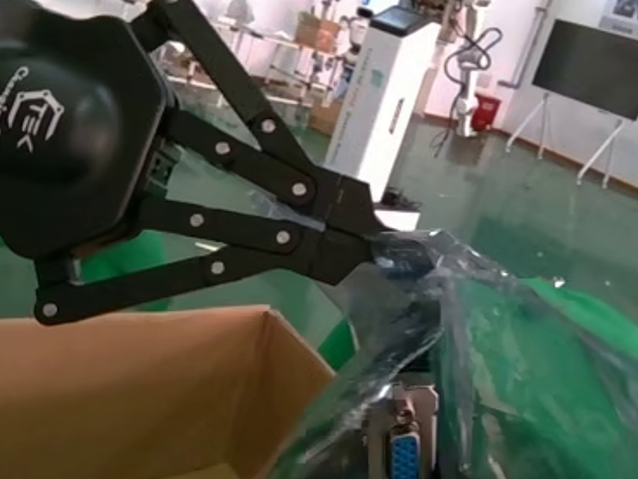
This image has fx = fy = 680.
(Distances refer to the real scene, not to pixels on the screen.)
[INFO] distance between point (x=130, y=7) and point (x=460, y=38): 3.4m.
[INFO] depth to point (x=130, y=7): 5.6m.
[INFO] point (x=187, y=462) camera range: 0.6m.
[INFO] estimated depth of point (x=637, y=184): 7.4m.
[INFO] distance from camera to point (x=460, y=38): 3.2m.
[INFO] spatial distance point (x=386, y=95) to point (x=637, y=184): 5.4m.
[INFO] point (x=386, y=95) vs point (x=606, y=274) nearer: Point (x=386, y=95).
